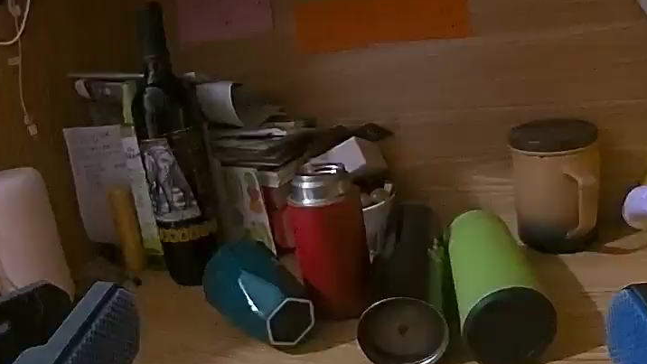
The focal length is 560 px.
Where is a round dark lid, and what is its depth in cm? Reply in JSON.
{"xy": [553, 135], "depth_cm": 51.5}
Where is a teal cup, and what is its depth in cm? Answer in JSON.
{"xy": [247, 282], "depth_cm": 43.7}
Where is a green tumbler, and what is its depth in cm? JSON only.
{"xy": [508, 318], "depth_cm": 35.3}
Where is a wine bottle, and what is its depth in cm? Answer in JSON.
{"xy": [166, 118], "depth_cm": 53.3}
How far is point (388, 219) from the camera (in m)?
0.542
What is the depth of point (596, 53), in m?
0.546
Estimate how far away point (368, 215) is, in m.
0.572
